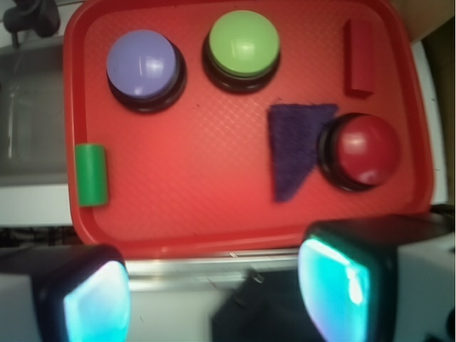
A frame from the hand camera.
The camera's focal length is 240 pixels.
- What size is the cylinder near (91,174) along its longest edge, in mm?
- 61mm
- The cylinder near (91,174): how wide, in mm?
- 29mm
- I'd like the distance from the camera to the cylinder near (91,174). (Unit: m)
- 0.23m
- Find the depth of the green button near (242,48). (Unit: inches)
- 9in
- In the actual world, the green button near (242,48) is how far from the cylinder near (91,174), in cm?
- 20cm
